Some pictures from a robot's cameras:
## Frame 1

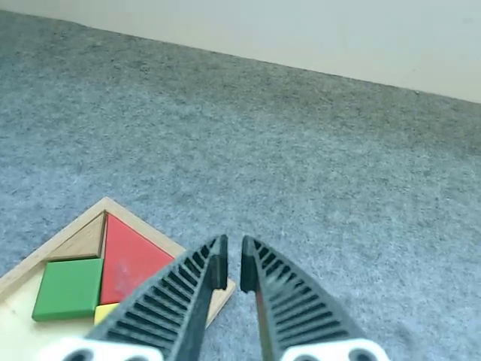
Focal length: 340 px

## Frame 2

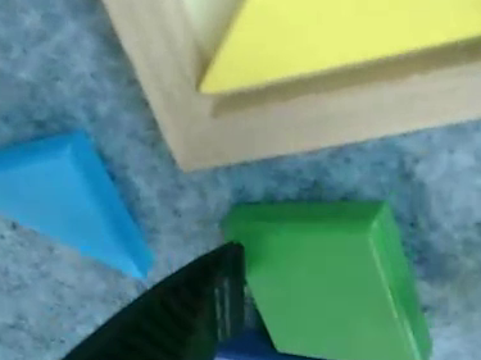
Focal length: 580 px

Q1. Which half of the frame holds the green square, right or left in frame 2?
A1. right

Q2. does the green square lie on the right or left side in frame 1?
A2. left

